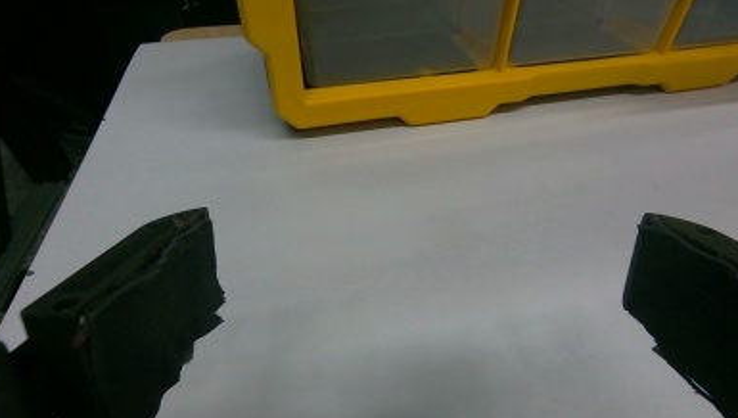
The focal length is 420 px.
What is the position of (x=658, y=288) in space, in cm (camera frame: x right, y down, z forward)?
(4.8, 1.3, 6.7)

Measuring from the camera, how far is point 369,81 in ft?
0.79

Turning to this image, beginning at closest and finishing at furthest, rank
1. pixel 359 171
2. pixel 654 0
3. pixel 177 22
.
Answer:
pixel 359 171 < pixel 654 0 < pixel 177 22

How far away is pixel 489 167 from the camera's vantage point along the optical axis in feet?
0.73

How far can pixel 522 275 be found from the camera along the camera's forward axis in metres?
0.17

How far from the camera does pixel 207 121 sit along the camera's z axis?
25.8 centimetres

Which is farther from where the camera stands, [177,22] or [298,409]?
[177,22]

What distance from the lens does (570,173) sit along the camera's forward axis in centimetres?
21.7

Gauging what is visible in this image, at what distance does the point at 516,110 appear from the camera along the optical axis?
26.7 centimetres

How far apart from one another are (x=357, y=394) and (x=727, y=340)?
10.3cm

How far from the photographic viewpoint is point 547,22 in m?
0.24

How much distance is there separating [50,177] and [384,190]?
118.2 centimetres

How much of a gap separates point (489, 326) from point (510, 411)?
30 millimetres

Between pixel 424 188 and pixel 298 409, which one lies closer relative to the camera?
pixel 298 409

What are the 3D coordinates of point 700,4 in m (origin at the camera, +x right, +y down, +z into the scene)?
(0.213, -0.131, 0.259)

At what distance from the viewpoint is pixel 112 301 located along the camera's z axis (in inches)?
2.37

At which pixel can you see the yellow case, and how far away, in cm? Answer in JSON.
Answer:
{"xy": [493, 68], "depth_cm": 25.3}

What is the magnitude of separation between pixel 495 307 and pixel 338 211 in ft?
0.27
